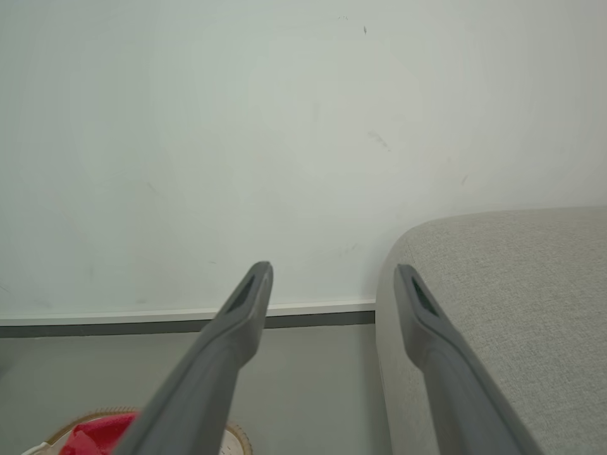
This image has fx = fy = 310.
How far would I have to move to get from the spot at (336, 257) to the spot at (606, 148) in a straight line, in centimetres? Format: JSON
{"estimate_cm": 54.3}
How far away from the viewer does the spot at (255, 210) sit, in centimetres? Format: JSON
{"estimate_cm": 61.9}
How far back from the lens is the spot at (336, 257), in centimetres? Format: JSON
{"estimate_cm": 65.0}
